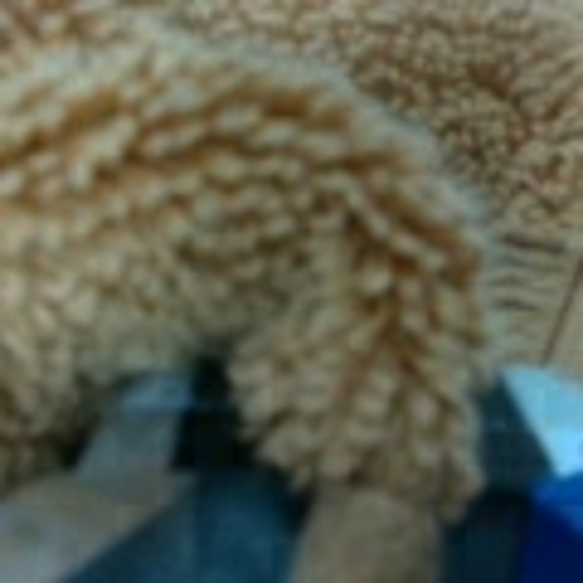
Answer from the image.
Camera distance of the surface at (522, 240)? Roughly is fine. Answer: about 0.08m
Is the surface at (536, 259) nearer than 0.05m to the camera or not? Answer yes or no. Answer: no
